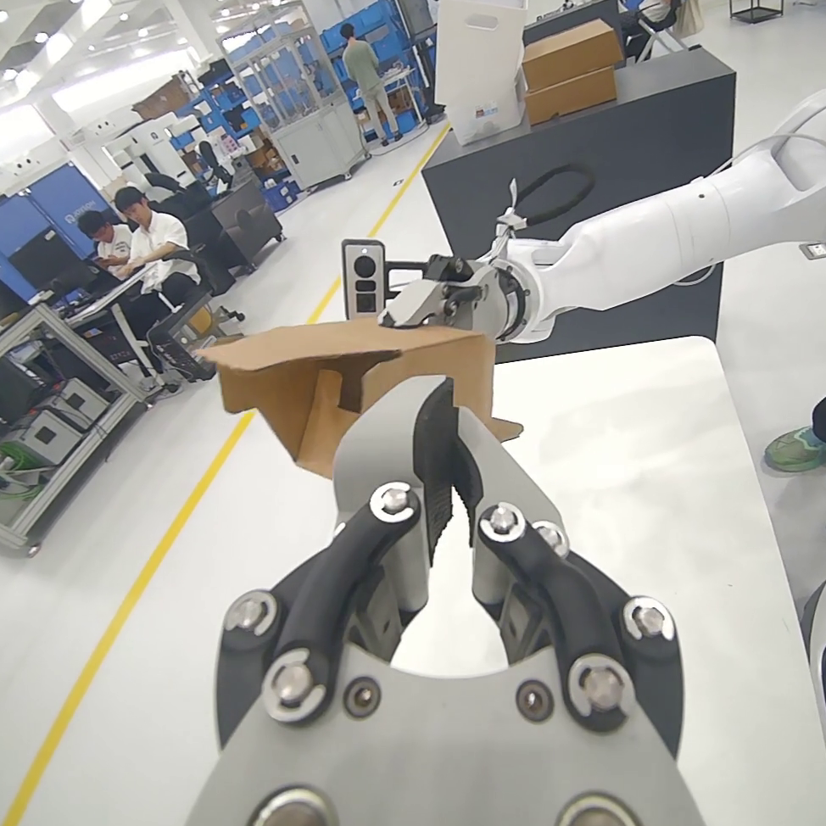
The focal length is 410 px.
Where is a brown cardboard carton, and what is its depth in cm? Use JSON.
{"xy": [587, 47], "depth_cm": 85.4}
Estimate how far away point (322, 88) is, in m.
5.235
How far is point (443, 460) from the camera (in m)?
0.113
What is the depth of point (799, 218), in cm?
31.8
